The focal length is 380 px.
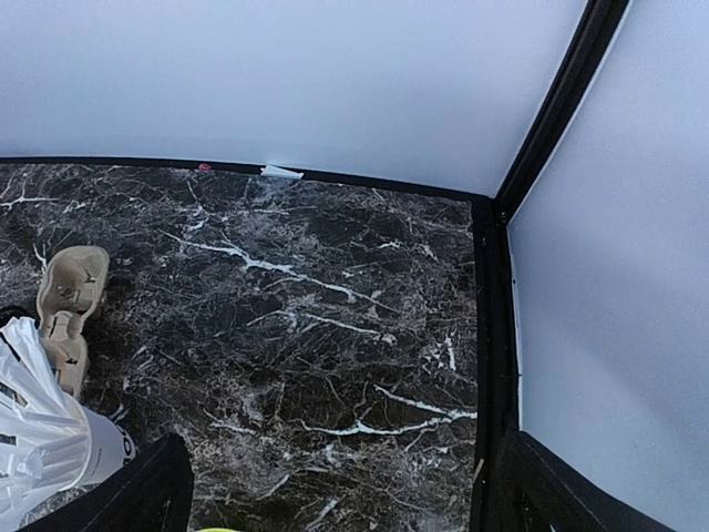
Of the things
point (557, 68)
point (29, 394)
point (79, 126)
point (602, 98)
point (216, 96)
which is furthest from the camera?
point (79, 126)

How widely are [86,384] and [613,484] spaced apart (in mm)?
540

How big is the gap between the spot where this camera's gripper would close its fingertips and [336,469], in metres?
0.288

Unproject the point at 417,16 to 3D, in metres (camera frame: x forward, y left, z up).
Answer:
(0.338, -0.077, 0.266)

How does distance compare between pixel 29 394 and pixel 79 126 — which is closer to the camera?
pixel 29 394

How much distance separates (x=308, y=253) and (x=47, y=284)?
13.50 inches

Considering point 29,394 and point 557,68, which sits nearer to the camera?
point 29,394

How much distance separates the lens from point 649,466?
0.615ft

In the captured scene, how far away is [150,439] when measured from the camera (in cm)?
33.8

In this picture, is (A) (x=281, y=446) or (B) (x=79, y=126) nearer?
(A) (x=281, y=446)

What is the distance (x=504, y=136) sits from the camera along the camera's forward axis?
456 millimetres

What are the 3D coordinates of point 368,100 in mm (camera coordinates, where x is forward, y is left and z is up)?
(443, -30, 208)

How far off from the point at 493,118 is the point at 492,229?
0.164 meters

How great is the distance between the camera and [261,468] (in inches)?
13.20

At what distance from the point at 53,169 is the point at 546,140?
2.594ft

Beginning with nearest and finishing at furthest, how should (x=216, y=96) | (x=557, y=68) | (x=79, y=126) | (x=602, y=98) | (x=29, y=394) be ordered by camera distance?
(x=29, y=394)
(x=602, y=98)
(x=557, y=68)
(x=216, y=96)
(x=79, y=126)

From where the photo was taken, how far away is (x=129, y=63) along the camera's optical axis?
0.410m

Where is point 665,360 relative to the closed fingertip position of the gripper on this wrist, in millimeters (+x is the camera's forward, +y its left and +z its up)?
(109, -234, -17)

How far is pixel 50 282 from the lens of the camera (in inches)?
14.91

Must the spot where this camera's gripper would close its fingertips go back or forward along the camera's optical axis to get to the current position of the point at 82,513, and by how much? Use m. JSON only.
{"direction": "back", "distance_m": 0.043}

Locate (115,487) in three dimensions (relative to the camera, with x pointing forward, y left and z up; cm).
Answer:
(6.2, 4.9, -4.8)

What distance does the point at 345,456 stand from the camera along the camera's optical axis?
347mm

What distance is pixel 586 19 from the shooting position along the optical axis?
28.6 cm

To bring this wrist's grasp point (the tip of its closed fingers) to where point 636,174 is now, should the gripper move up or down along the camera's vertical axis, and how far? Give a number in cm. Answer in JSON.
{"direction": "up", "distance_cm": 13.4}

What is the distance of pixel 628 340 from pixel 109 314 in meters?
0.551

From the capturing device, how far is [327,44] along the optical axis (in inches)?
15.04

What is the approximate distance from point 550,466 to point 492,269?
44.3 cm
